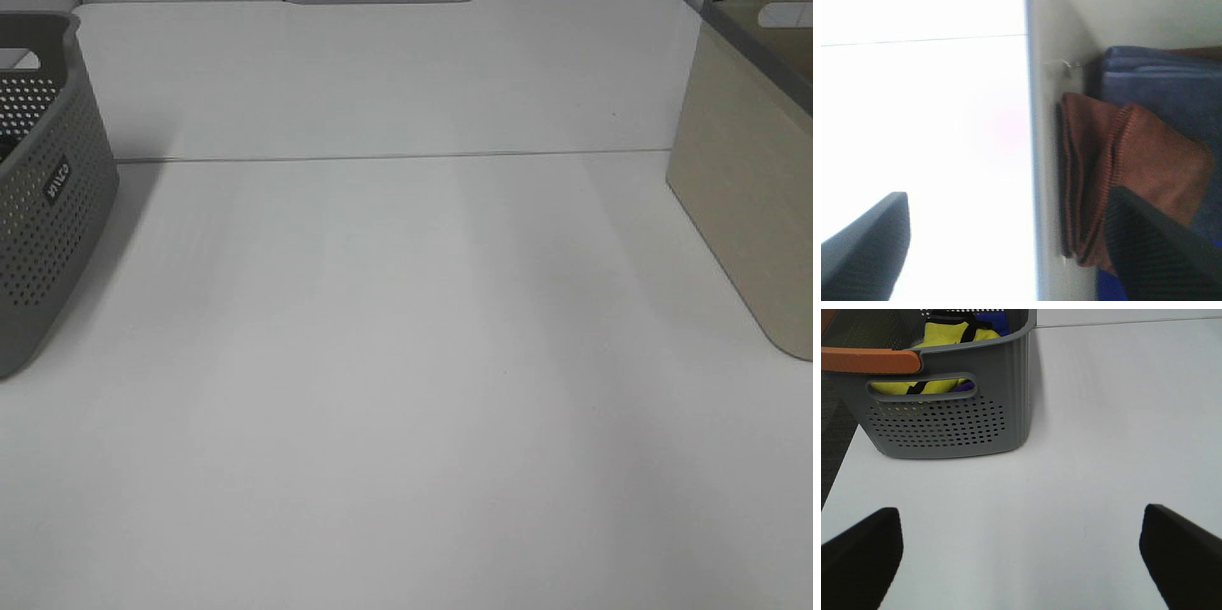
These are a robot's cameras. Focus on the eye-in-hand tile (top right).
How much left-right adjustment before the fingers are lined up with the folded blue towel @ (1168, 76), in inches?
From here, 6.7 in to the right.

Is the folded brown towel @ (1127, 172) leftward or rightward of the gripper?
From what I can see, right.

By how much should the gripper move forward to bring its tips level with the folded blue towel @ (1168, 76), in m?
0.238 m in the pointing direction.

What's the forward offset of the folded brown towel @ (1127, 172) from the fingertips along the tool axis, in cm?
Looks like 15.0 cm.

